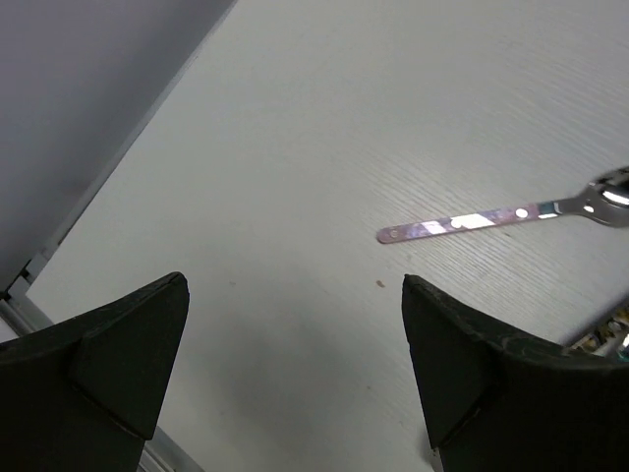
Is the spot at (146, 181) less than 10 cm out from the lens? no
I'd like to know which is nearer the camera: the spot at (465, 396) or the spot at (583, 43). Looking at the spot at (465, 396) and the spot at (583, 43), what sits nearer the lens is the spot at (465, 396).
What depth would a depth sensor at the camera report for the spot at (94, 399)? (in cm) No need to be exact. In this image, the depth of the spot at (94, 399) is roughly 9 cm.
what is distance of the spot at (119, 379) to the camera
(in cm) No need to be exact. In camera coordinates, the spot at (119, 379) has a depth of 10 cm.
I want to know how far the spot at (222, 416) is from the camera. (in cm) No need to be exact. The spot at (222, 416) appears at a camera distance of 31 cm.
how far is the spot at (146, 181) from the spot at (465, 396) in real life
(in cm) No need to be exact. Measured in 3D, the distance from the spot at (465, 396) to the spot at (146, 181) is 33 cm.
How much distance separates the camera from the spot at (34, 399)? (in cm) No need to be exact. From the viewpoint of this photo, the spot at (34, 399) is 7 cm away.
